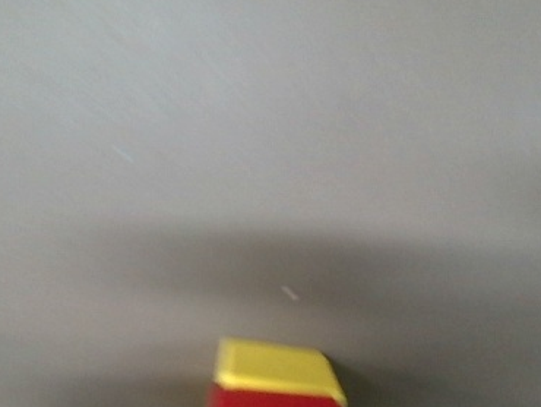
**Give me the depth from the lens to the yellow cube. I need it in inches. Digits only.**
9.6

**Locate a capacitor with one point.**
No capacitor in view.

